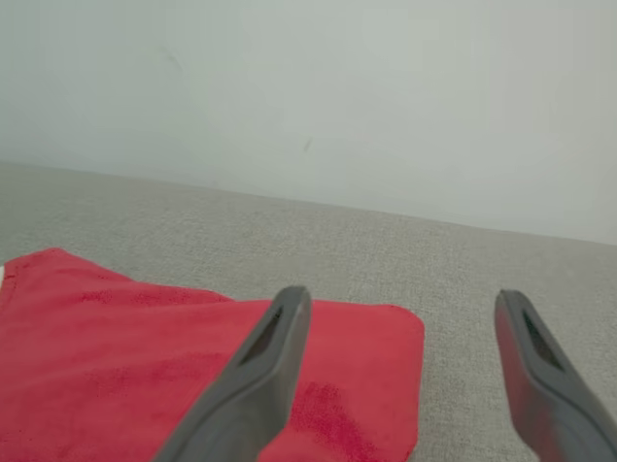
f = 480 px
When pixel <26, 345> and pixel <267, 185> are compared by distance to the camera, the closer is pixel <26, 345>.
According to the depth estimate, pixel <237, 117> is 0.605 meters from the camera.
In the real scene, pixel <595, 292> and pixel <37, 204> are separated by 0.431 meters, point to point.
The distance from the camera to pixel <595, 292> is 0.320 meters.
